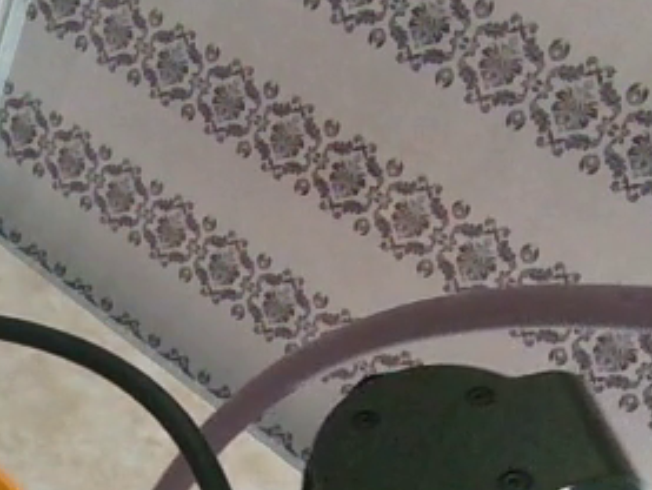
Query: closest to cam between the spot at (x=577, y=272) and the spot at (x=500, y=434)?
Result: The spot at (x=500, y=434)
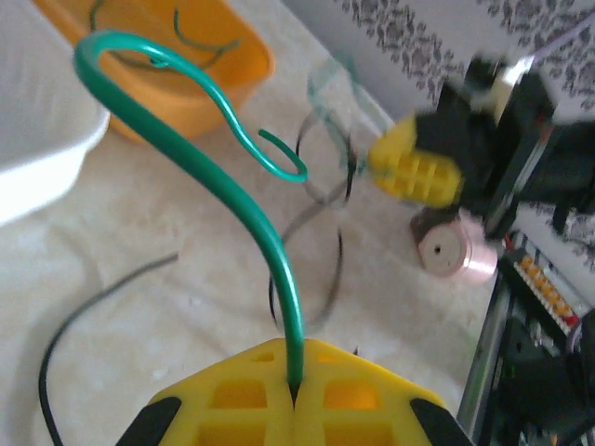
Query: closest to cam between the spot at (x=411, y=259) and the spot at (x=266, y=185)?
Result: The spot at (x=266, y=185)
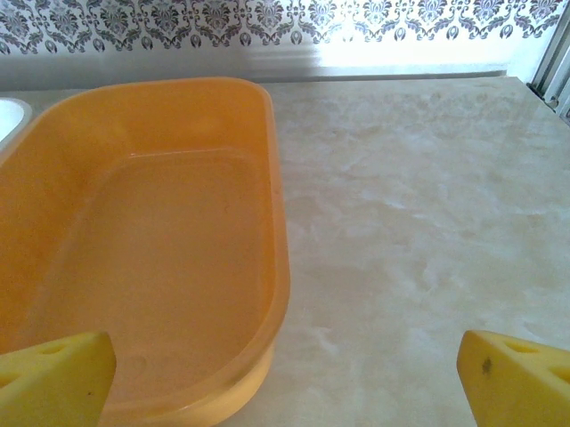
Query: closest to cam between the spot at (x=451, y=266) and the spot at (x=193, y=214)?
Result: The spot at (x=451, y=266)
